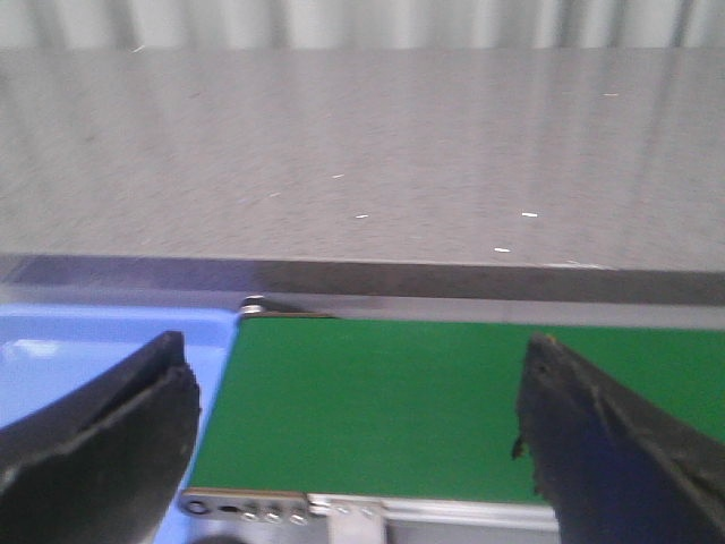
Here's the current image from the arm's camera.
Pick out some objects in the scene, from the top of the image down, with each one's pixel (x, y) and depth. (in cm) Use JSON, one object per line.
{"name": "blue plastic bin", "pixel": [48, 351], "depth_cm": 51.9}
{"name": "green board", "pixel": [406, 409], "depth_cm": 37.9}

